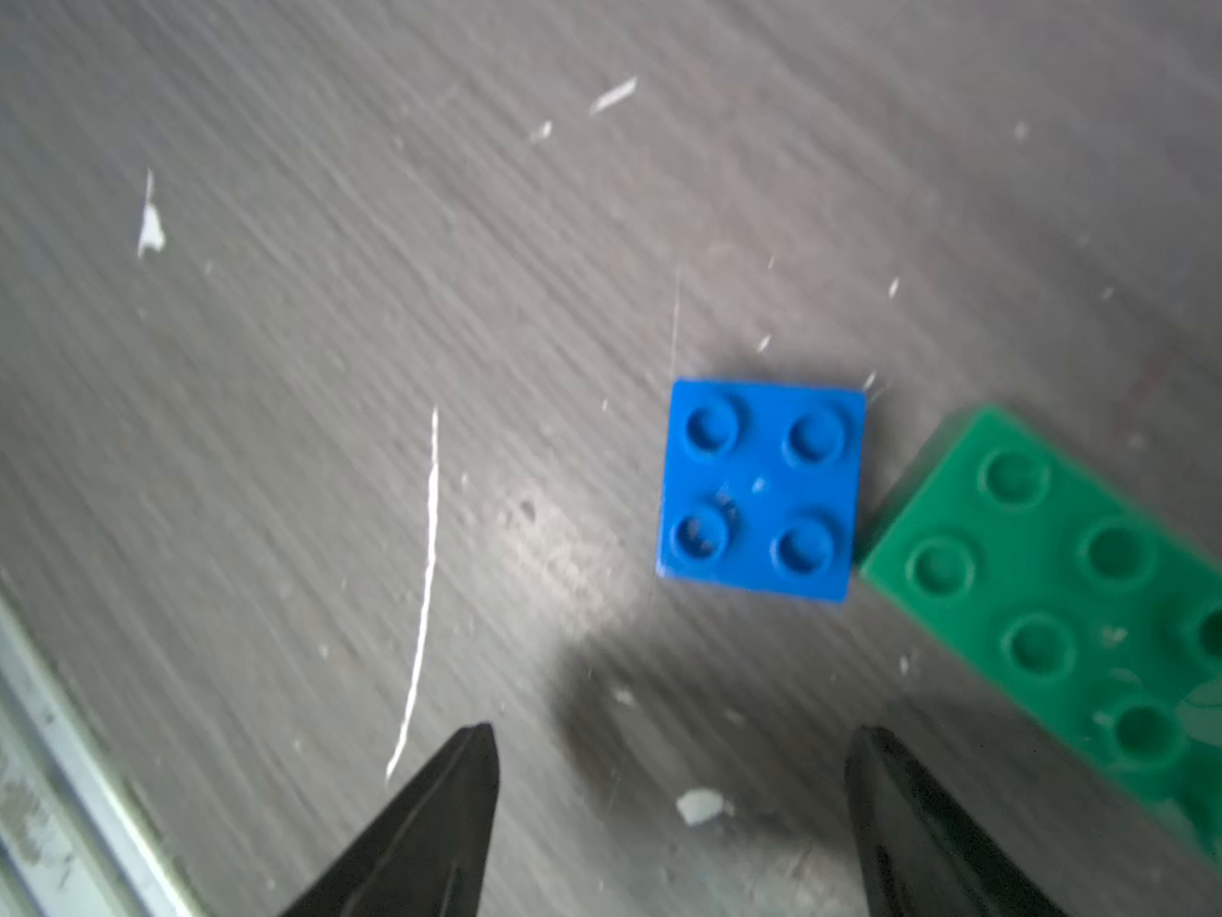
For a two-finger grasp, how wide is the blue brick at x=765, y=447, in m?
0.03 meters

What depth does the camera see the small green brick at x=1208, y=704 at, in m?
0.07 meters

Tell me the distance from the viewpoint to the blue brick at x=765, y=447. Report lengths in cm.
8 centimeters

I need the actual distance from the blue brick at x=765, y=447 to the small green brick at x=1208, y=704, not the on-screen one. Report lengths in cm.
7 centimeters

